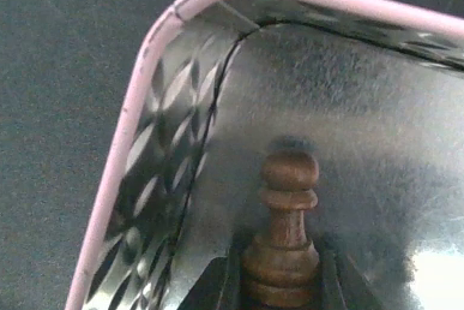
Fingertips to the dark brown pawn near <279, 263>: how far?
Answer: 0.011 m
